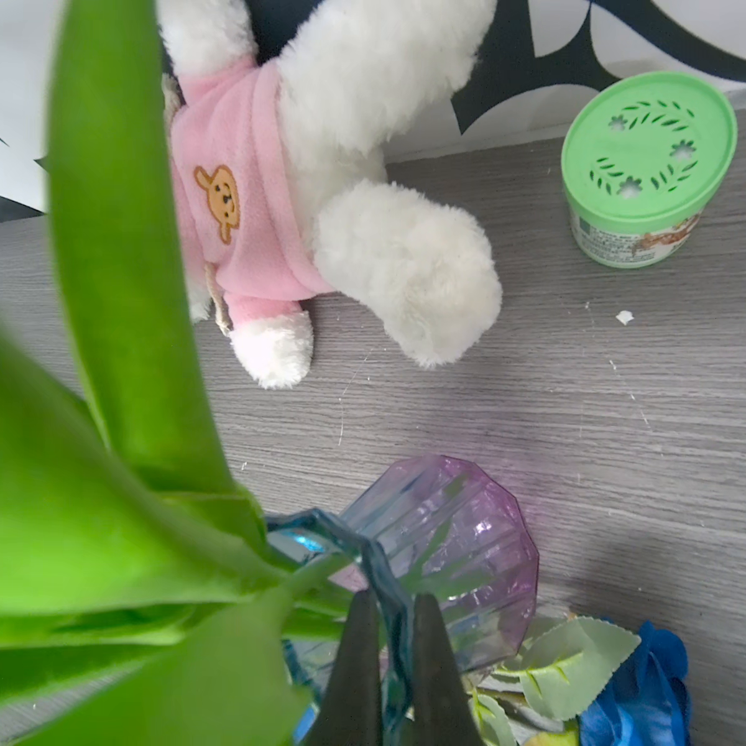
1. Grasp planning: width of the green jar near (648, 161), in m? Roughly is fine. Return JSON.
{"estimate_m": 0.07}
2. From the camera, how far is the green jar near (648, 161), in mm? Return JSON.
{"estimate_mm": 180}
